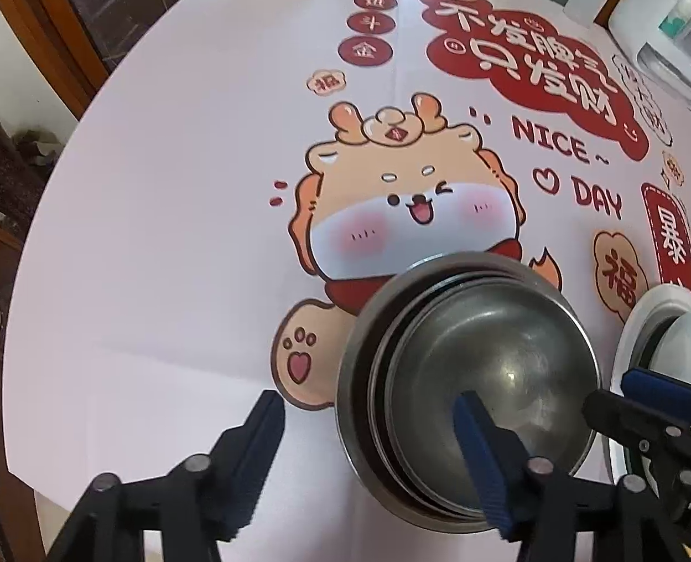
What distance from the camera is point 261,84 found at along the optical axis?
27.5cm

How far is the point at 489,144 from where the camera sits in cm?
26.3

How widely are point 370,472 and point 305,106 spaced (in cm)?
27.5

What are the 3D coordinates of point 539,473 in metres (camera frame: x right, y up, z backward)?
(0.049, -0.048, -0.066)

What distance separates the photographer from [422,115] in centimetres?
26.8

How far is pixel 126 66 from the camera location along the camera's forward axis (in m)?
0.30

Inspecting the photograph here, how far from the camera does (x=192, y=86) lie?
27.7 centimetres

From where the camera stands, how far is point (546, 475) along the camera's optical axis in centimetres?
6.4

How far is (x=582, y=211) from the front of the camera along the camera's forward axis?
249 millimetres

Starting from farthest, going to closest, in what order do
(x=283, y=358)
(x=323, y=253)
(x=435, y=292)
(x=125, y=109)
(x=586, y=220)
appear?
(x=125, y=109) → (x=586, y=220) → (x=323, y=253) → (x=283, y=358) → (x=435, y=292)

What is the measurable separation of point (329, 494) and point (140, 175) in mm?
285

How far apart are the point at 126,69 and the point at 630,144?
626 millimetres

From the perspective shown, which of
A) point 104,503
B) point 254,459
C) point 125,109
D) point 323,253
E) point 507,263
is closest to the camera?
point 104,503

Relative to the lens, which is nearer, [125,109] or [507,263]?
[507,263]

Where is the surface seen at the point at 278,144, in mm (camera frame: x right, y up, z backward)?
(-54, 109, -253)

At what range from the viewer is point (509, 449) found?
7.8cm

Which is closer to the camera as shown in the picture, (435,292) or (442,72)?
(435,292)

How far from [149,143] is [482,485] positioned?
0.34m

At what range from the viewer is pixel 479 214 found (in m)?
0.24

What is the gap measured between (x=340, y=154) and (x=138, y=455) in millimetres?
266

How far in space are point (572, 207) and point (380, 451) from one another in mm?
261

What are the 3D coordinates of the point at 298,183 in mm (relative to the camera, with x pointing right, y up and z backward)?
(-35, 72, -242)

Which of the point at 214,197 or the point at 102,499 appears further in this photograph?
the point at 214,197
